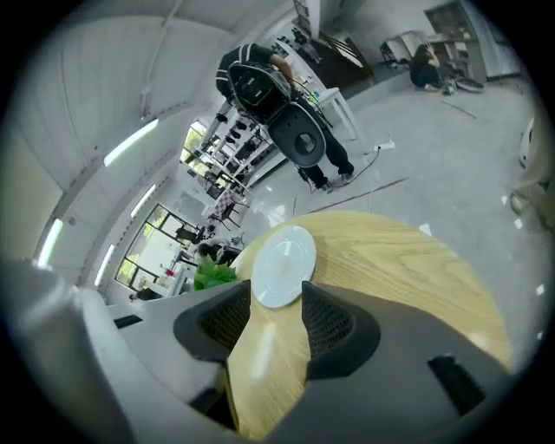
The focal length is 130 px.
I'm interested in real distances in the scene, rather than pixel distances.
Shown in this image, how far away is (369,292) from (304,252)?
11.0 cm

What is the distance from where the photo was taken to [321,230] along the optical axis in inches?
8.54

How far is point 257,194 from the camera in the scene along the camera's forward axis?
296.9 cm

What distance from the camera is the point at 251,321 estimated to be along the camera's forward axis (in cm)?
20.3

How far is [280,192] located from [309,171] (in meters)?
1.02

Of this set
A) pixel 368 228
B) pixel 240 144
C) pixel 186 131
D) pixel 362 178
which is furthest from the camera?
pixel 186 131

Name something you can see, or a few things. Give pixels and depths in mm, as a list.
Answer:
- backpack (290, 112): 747 mm
- plate (282, 264): 227 mm

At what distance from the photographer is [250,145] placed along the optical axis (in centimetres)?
260.7

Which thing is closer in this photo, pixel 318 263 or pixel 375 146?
pixel 318 263

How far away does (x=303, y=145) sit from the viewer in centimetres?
93.9

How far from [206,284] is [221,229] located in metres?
3.70

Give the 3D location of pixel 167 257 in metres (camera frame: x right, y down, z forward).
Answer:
(-4.181, 1.467, 4.023)

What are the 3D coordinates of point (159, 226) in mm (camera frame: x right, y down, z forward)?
(-4690, 319, 4137)

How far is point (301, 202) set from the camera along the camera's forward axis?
1.58 metres

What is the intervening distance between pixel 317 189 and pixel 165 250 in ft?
18.50

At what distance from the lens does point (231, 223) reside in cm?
320.1

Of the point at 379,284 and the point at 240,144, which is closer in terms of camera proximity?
the point at 379,284

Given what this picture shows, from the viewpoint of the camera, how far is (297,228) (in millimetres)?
250
